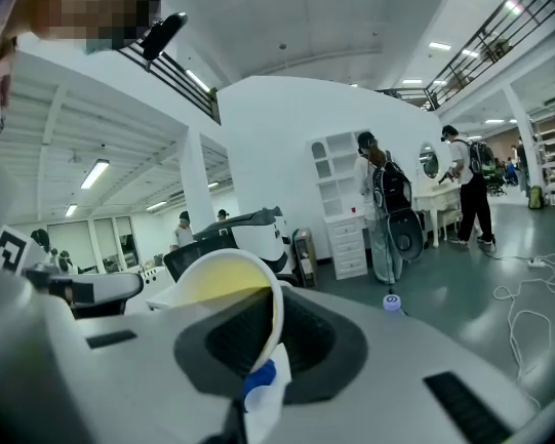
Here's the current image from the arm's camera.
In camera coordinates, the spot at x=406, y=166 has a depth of 188.2 centimetres.
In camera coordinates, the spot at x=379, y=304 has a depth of 119.1 centimetres.
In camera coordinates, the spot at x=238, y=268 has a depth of 11.6 centimetres.
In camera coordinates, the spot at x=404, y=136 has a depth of 181.4 centimetres.
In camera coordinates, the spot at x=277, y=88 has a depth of 210.1 centimetres.
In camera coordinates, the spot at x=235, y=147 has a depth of 240.0 centimetres.
